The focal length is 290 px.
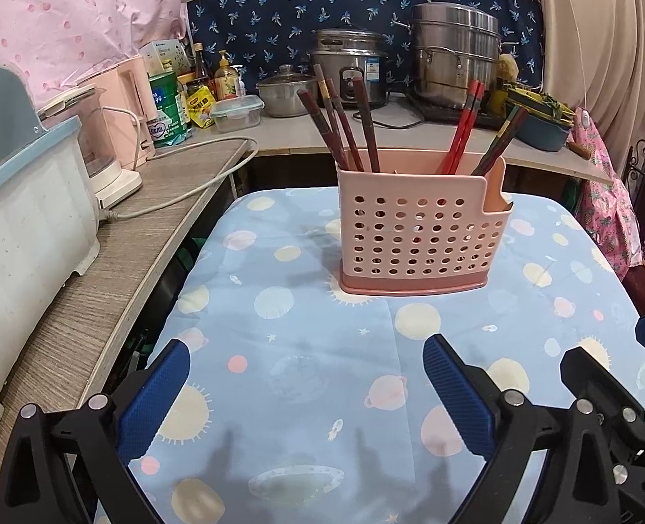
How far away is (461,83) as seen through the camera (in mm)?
626

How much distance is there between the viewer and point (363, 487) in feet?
0.58

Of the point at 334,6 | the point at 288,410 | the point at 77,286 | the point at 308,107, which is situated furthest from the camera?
the point at 334,6

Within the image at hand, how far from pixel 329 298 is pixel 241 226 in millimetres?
199

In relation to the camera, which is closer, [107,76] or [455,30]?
[107,76]

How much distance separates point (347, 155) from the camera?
0.917 ft

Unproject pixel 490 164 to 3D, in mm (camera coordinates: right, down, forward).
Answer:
(155, -87, 223)

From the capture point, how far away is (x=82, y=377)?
17.7 centimetres

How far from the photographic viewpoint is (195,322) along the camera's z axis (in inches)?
12.04

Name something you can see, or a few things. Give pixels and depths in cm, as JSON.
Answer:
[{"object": "pink perforated utensil holder", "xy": [422, 235], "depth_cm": 27.2}, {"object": "steel steamer pot", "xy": [455, 56], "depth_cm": 57.0}, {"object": "rice cooker", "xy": [351, 65], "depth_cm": 70.4}, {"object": "pink kettle", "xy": [133, 89], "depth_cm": 42.1}]

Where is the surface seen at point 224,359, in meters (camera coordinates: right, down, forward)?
(-0.097, 0.099, 0.271)

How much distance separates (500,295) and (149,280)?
0.41 m

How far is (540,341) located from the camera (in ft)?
0.83

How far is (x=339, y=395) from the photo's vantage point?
0.24 meters

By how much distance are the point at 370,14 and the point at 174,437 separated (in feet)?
4.10

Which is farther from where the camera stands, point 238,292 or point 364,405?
point 238,292

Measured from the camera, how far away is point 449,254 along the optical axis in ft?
0.94

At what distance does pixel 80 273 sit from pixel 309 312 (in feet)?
0.96
